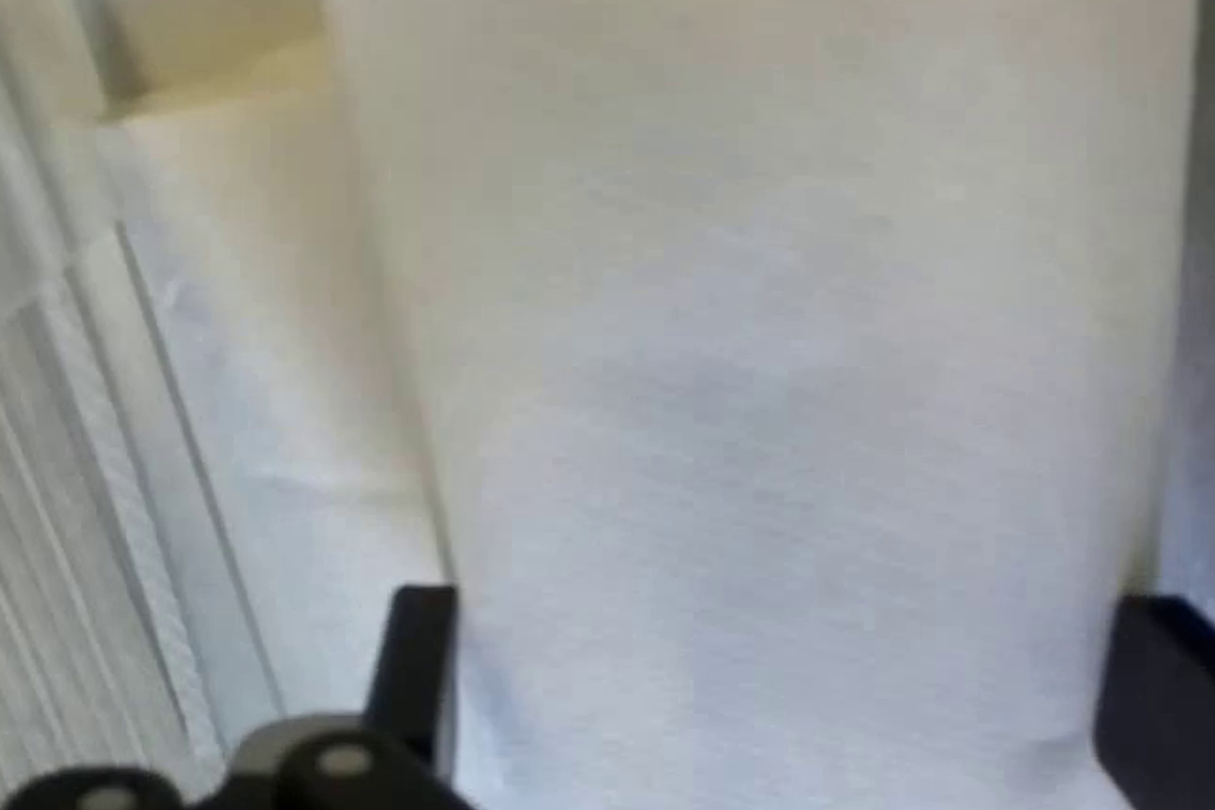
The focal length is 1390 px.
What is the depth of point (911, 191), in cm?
13.1
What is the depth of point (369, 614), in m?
0.174
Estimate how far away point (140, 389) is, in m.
0.166
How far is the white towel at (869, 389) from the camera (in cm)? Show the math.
Physical size ≈ 7.8 cm
Edge pixels: (420, 389), (1164, 389)
Apparent size = 1164 - 420 = 744 px
Distance from the camera = focal length · physical size / apparent size = 1390 · 7.8 / 744 = 14.6 cm
